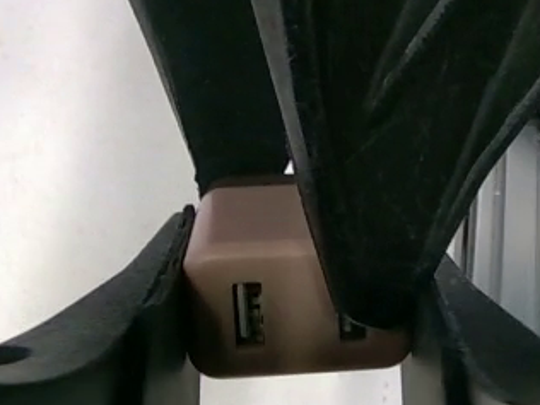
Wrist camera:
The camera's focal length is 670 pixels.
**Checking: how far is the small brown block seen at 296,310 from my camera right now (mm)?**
Depth: 117 mm.

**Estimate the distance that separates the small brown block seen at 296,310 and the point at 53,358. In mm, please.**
roughly 48 mm

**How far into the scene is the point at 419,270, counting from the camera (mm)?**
It's 108 mm away.

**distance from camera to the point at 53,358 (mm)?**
The point at 53,358 sits about 79 mm away.

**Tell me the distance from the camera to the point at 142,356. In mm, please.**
I'd say 97 mm.

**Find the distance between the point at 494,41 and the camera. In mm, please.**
The depth is 101 mm.

